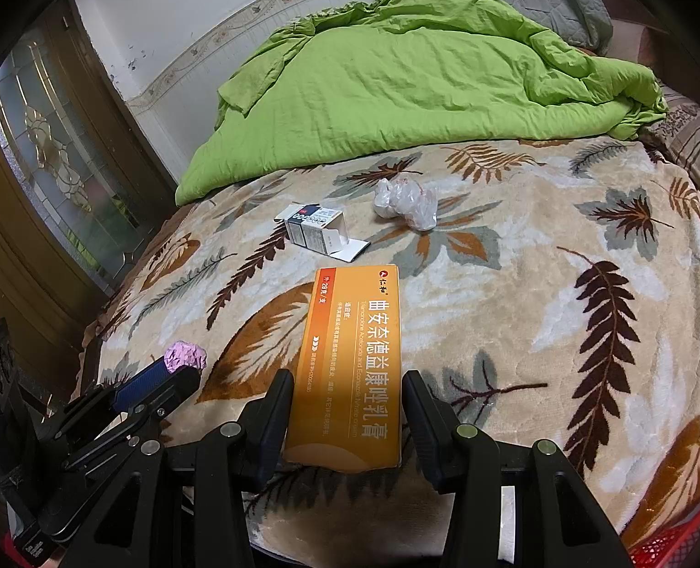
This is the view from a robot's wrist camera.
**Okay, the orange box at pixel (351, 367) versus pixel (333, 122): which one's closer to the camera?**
Should be the orange box at pixel (351, 367).

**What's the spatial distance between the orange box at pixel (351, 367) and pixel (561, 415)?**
About 0.130 m apart.

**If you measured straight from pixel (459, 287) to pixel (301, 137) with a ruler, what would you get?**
Roughly 0.480 m.

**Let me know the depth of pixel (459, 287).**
Roughly 0.214 m.

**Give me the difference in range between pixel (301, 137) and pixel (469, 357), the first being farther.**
0.361 m behind.

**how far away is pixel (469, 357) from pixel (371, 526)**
0.123 m or so.

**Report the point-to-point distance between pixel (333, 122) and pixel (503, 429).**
About 0.559 m, straight-line.

